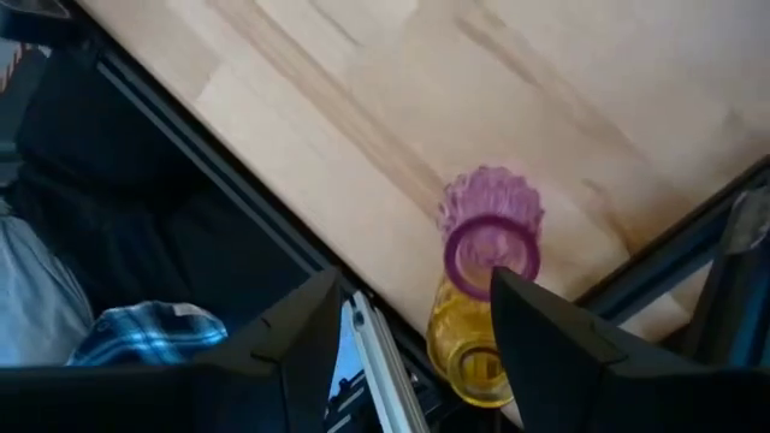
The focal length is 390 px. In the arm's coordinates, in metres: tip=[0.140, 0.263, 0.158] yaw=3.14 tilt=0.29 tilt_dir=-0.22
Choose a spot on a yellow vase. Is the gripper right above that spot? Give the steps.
Yellow vase: pixel (468, 349)
Going straight down, the gripper lands at: (469, 173)
Gap right in the picture ≈ 0.012 m
Gap up in the picture ≈ -0.067 m
Picture right, in the arm's axes = (cos(yaw), sin(yaw)) = (cos(3.14), sin(3.14)) = (-1.000, 0.002)
Picture up, in the arm's axes = (-sin(yaw), cos(yaw)) = (-0.002, -1.000)
Move = gap right × picture right + gap up × picture up = 0.012 × (-1.000, 0.002) + (-0.067) × (-0.002, -1.000) = (-0.012, 0.067) m
New position = tip + move = (0.140, 0.263) + (-0.012, 0.067) = (0.128, 0.330) m
Length of the move = √((-0.012)² + 0.067²) = 0.068 m
Lined up (within 0.02 m)? 0.068 ≥ 0.02, so no
